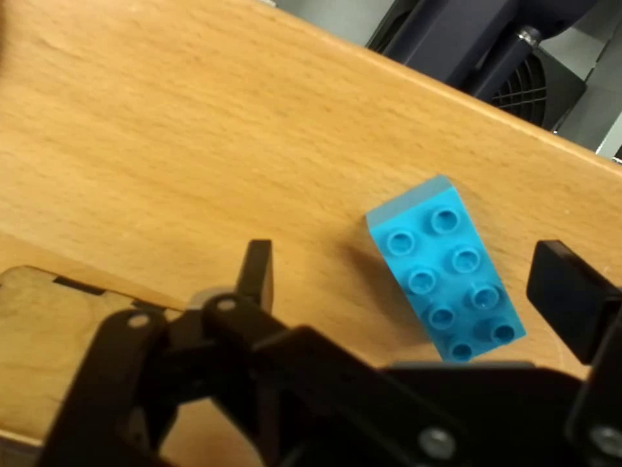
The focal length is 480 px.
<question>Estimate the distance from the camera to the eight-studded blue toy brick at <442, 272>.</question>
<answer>around 6 inches</answer>
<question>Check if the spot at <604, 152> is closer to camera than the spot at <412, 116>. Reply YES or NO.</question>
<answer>NO</answer>
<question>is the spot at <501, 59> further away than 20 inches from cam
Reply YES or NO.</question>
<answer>NO</answer>
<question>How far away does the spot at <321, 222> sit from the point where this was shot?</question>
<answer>around 7 inches</answer>
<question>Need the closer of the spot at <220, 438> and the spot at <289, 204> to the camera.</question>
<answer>the spot at <289, 204></answer>
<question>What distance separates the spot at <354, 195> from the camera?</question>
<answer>around 7 inches</answer>
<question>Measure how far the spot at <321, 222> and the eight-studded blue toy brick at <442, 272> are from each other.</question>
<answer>around 2 inches</answer>
